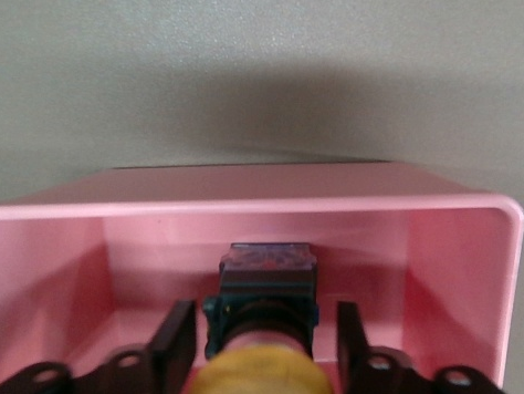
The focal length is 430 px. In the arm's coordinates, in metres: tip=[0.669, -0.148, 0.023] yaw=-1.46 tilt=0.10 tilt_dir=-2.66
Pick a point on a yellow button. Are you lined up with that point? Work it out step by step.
Yellow button: pixel (259, 390)
Spot straight below the gripper: (269, 290)
Gap right in the picture ≈ -0.001 m
Gap up in the picture ≈ 0.017 m (measured in the arm's xy plane; from this camera angle, the point appears below the landing spot)
Picture right, in the arm's axes = (cos(yaw), sin(yaw)) = (cos(-1.46), sin(-1.46)) = (0.111, -0.994)
Picture up, in the arm's axes = (-sin(yaw), cos(yaw)) = (0.994, 0.111)
Move = gap right × picture right + gap up × picture up = -0.001 × (0.111, -0.994) + 0.017 × (0.994, 0.111) = (0.017, 0.003) m
Target = tip + move = (0.669, -0.148) + (0.017, 0.003) = (0.686, -0.145) m
Distance to move = √(0.017² + 0.003²) = 0.017 m
Lined up (within 0.02 m)? 0.017 < 0.02, so yes
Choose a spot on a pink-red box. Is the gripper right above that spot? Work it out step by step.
Pink-red box: pixel (240, 205)
Spot straight below the gripper: (269, 290)
Gap right in the picture ≈ -0.005 m
Gap up in the picture ≈ 0.061 m
Picture right, in the arm's axes = (cos(yaw), sin(yaw)) = (cos(-1.46), sin(-1.46)) = (0.111, -0.994)
Picture up, in the arm's axes = (-sin(yaw), cos(yaw)) = (0.994, 0.111)
Move = gap right × picture right + gap up × picture up = -0.005 × (0.111, -0.994) + 0.061 × (0.994, 0.111) = (0.060, 0.012) m
Target = tip + move = (0.669, -0.148) + (0.060, 0.012) = (0.729, -0.136) m
Distance to move = √(0.060² + 0.012²) = 0.061 m
Lined up (within 0.02 m)? 0.061 ≥ 0.02, so no
